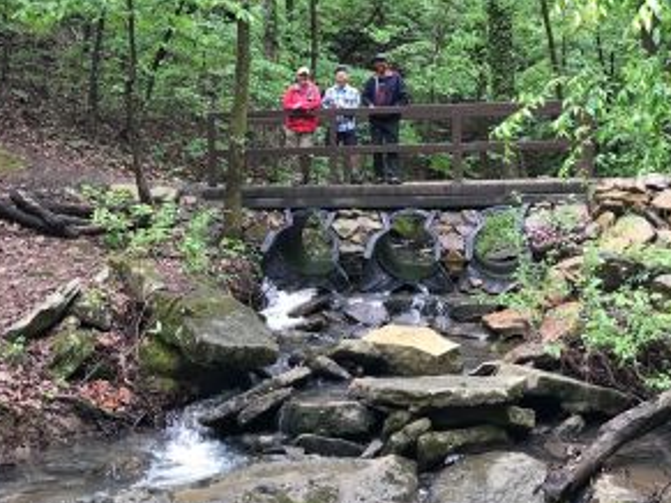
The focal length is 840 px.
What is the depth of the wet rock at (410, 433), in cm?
643.4
